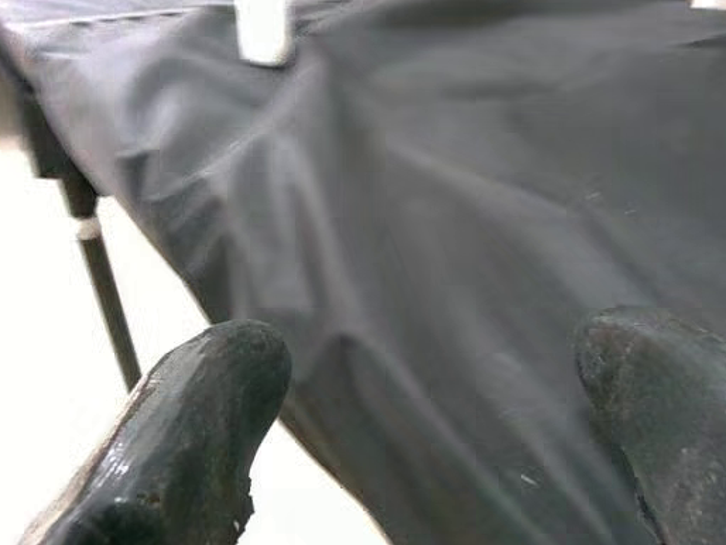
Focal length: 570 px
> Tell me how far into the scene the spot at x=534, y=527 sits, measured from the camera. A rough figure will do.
0.10 m
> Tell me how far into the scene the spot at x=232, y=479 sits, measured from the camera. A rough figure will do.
0.07 m
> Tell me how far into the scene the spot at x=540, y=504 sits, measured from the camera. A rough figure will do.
0.10 m
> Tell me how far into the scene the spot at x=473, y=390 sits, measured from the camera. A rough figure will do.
0.12 m
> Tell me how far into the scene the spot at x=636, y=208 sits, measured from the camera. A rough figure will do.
0.13 m
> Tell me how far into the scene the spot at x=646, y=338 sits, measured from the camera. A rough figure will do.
0.08 m
